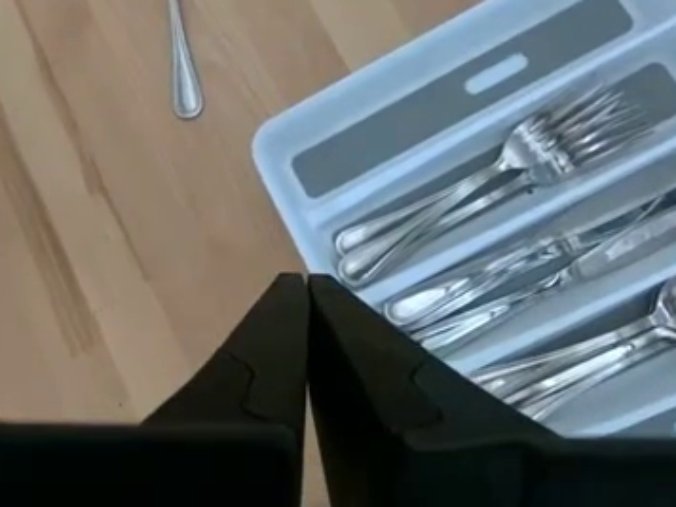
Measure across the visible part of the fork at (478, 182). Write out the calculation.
Actual size ≈ 19.3 cm
Edge pixels: (341, 255), (630, 102)
Apparent size = √((630 − 341)² + (255 − 102)²) = 327 px
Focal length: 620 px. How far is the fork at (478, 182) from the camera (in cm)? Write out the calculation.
Distance from the camera = focal length × actual size / apparent size = 620 × 19.3 / 327 = 36.6 cm
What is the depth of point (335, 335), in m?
0.081
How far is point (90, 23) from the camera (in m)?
0.456
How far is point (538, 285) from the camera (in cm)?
36.4
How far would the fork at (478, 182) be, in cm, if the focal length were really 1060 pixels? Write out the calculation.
Distance from the camera = focal length × actual size / apparent size = 1060 × 19.3 / 327 = 62.6 cm
